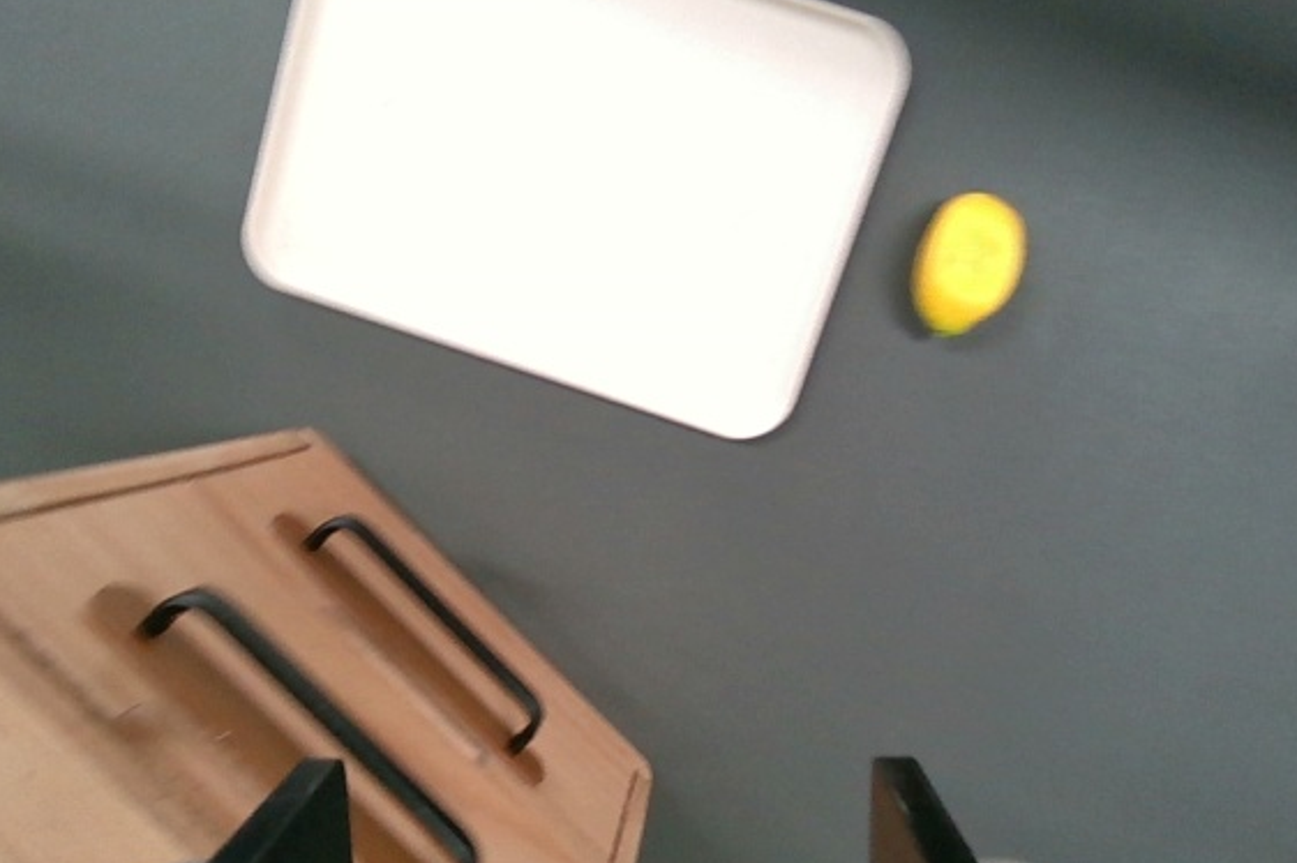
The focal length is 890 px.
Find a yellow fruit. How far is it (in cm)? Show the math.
Pixel: (972, 250)
Endpoints: (935, 330), (1001, 198)
Span in the image = sqrt((1001 - 935)**2 + (330 - 198)**2) = 148 px
Actual span ~ 8.5 cm
Distance = focal length * actual span / span in the image = 890 * 8.5 / 148 = 51.1 cm
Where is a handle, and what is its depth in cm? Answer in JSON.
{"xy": [201, 601], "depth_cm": 34.3}
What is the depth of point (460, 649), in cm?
53.2
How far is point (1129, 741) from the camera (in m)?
0.596
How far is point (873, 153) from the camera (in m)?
0.551
